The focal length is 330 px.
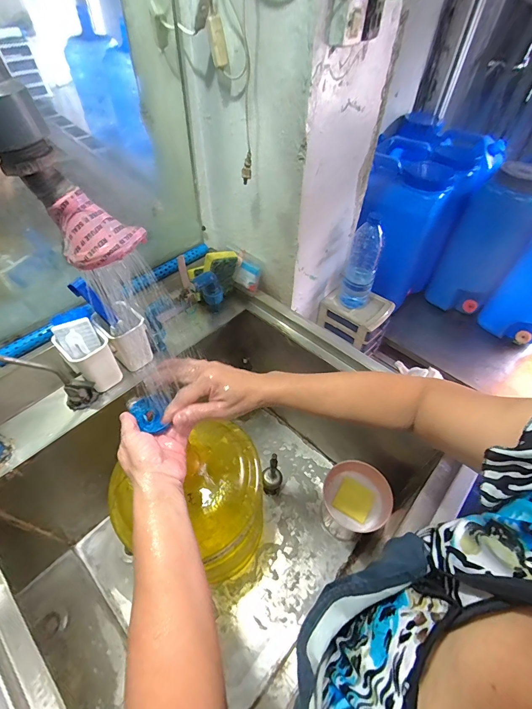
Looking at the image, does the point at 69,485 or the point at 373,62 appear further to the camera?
the point at 69,485

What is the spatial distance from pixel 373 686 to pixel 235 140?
0.759m

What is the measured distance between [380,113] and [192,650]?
85.4 cm

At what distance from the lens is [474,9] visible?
2.917 feet

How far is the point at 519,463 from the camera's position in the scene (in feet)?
0.833

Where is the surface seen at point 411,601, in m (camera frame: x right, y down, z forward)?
(0.114, 0.193, 0.258)

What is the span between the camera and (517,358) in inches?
42.00

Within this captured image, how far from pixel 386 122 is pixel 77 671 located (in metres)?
1.816

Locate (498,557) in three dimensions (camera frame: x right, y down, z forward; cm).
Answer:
(15.9, 13.9, 22.6)

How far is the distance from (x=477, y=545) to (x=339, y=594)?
0.126m

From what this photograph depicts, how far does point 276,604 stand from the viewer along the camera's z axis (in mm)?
760

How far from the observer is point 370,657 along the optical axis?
241 mm

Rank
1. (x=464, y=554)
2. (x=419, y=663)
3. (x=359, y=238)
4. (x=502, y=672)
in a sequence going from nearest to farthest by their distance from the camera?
1. (x=502, y=672)
2. (x=419, y=663)
3. (x=464, y=554)
4. (x=359, y=238)

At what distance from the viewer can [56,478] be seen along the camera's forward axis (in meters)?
0.880

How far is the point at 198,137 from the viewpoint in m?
0.677

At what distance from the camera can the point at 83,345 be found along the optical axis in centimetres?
55.8

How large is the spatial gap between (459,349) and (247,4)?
3.391 feet

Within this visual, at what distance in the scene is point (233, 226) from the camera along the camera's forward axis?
2.522 feet

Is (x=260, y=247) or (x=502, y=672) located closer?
(x=502, y=672)

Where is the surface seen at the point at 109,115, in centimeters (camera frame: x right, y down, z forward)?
(-81.7, -124.6, 172.2)

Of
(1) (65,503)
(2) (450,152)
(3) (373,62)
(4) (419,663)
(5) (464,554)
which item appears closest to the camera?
(4) (419,663)

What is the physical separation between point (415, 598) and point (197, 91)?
80.3 cm

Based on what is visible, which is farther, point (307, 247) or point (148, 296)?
point (307, 247)
